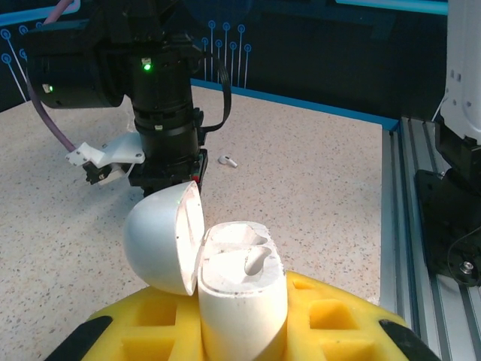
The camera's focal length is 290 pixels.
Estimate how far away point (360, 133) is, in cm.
56.4
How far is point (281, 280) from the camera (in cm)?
6.2
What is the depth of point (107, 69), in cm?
24.1
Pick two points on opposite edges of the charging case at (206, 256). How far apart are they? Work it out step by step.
Actual size ~ 4.5 cm
Endpoints: (153, 194), (283, 346)
Size in pixels = sqrt((283 - 153)**2 + (346 - 194)**2) = 200 px
